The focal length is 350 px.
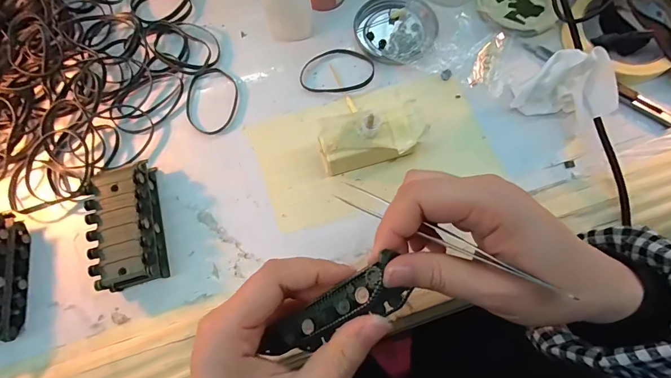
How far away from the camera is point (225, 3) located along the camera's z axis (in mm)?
371

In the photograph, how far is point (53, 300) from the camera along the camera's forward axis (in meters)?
0.280

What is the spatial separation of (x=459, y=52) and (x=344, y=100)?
0.115 meters

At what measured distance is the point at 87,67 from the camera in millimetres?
333

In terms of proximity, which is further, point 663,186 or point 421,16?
point 421,16

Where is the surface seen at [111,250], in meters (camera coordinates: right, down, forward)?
(-0.166, 0.046, 0.262)

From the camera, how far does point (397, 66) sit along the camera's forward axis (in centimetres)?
32.8

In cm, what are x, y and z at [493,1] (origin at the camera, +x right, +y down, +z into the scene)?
(15.9, -18.9, 35.6)

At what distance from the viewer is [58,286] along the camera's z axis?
283mm

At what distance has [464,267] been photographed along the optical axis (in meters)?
0.175

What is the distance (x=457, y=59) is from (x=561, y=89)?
9.1 cm

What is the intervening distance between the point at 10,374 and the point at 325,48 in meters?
0.368

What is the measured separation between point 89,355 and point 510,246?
295 mm

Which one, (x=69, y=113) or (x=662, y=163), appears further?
(x=69, y=113)

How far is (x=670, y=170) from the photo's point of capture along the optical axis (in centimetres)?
29.1

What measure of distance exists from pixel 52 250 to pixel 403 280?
0.291 metres

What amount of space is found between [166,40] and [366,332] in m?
0.348

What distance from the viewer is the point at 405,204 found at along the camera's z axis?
0.178 m

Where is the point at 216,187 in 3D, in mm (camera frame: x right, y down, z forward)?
(-103, -2, 306)

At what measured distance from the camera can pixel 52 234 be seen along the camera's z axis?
0.295 metres

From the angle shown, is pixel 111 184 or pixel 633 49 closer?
pixel 111 184
